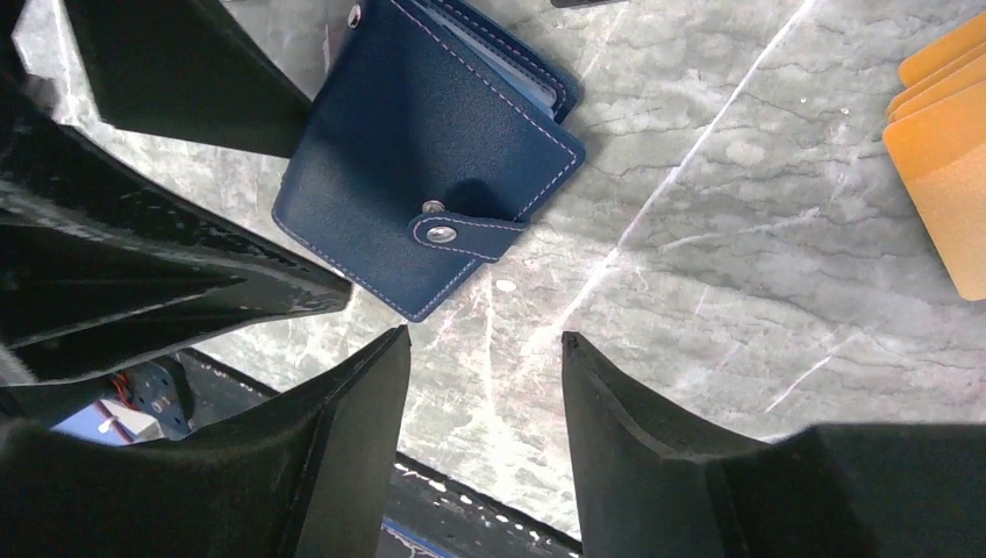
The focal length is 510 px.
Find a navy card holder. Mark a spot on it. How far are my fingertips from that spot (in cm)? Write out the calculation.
Where the fingertips would meet: at (482, 340), depth ~ 14.9 cm
Navy card holder: at (436, 154), depth ~ 16.8 cm
Ahead = object depth - fingertip depth = 16.8 - 14.9 = 1.9 cm
Right of the fingertips ~ -1.6 cm
Down from the fingertips ~ -5.9 cm
Straight-line distance = sqrt(ahead**2 + right**2 + down**2) = sqrt(1.9**2 + (-1.6)**2 + (-5.9)**2) = 6.4 cm
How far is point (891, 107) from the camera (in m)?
0.13
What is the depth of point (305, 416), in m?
0.08
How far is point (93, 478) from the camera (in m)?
0.04
